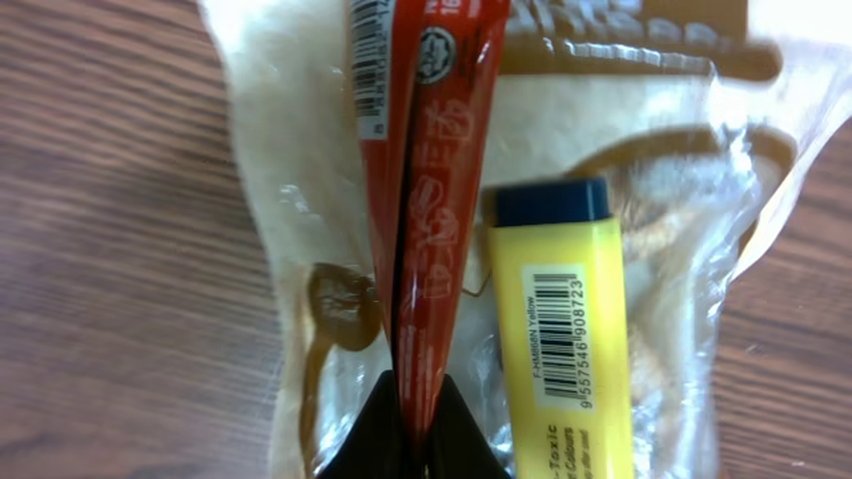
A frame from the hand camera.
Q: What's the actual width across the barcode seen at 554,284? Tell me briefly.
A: Close to 11 mm.
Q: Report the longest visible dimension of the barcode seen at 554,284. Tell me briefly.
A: Around 28 mm, longest side.
